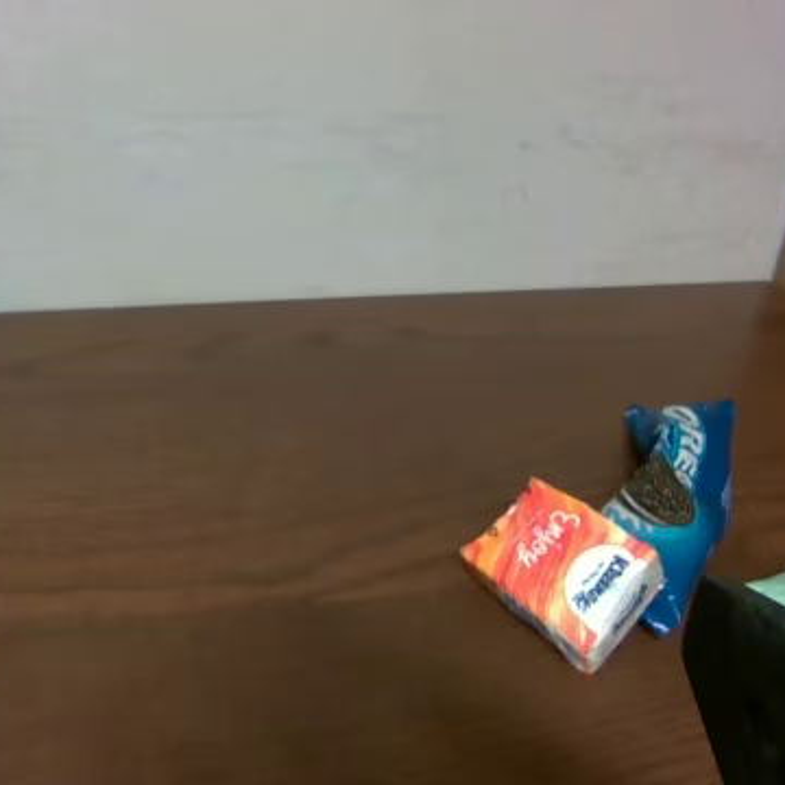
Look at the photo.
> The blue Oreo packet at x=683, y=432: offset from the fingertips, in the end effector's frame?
19.7 cm right, 10.8 cm down, 26.7 cm forward
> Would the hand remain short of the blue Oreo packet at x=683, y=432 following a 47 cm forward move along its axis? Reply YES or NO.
NO
